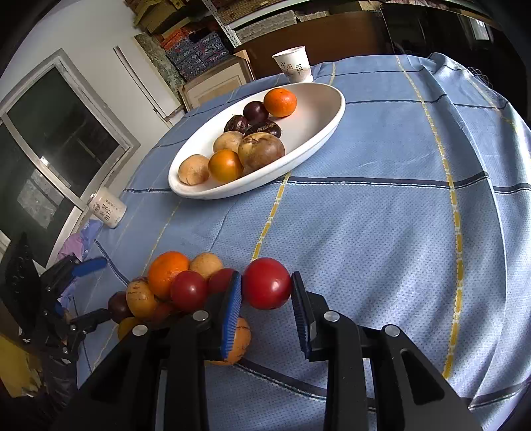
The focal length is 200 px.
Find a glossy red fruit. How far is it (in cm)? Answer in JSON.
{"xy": [266, 283], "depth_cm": 10.7}
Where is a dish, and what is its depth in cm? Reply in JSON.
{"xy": [318, 122], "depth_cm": 22.5}
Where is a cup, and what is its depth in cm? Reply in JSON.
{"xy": [293, 64], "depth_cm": 31.2}
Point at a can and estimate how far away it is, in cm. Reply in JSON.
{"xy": [108, 209], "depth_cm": 33.0}
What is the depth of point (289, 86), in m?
0.282
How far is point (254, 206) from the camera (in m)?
0.197
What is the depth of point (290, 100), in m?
0.241
